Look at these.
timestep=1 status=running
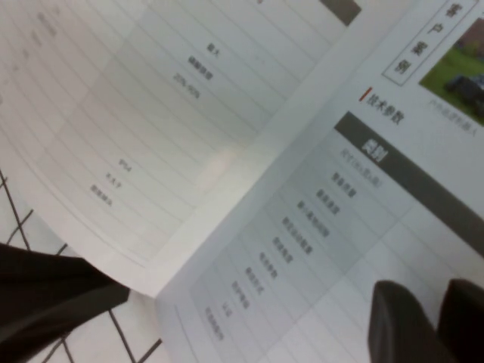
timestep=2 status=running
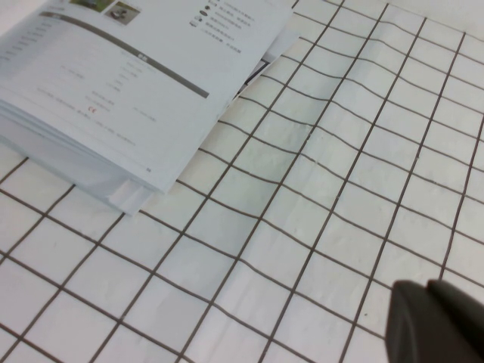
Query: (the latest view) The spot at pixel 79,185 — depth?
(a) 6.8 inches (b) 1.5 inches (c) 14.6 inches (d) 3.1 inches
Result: c
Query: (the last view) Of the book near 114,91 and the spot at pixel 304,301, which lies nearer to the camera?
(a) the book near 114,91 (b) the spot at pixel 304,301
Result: b
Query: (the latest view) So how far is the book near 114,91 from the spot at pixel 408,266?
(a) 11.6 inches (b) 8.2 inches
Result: a
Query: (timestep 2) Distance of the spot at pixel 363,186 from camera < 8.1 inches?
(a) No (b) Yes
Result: a
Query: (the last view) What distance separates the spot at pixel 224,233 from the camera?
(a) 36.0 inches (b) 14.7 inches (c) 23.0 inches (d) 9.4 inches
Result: b
